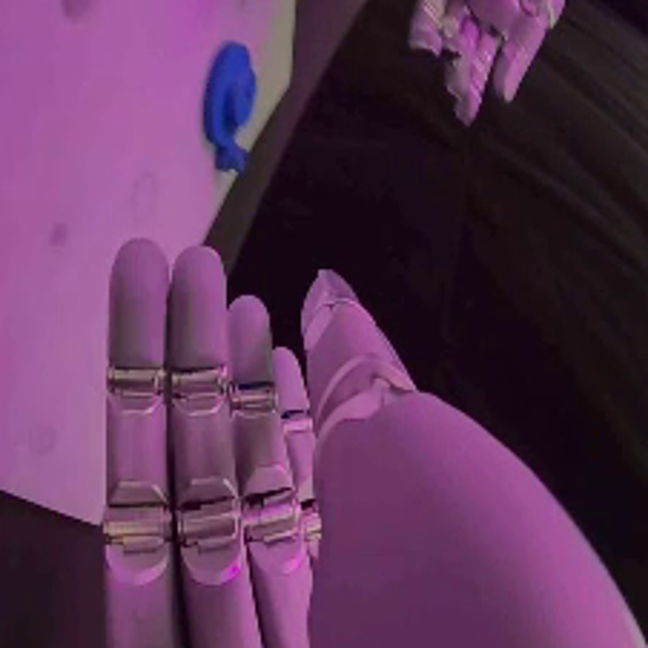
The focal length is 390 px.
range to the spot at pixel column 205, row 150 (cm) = 28.5
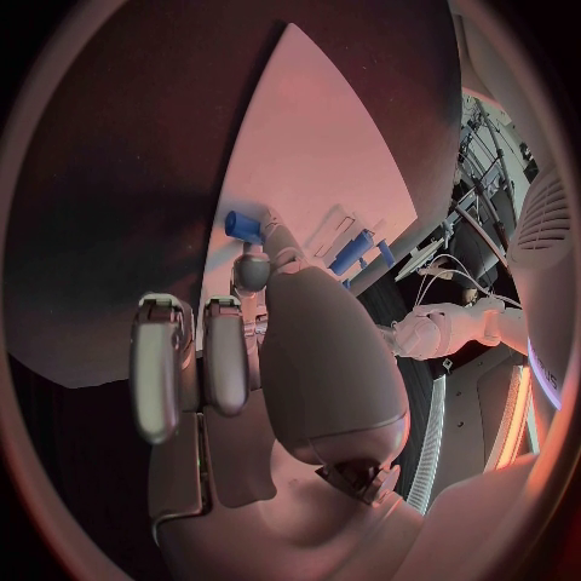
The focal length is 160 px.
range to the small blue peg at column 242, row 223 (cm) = 10.4
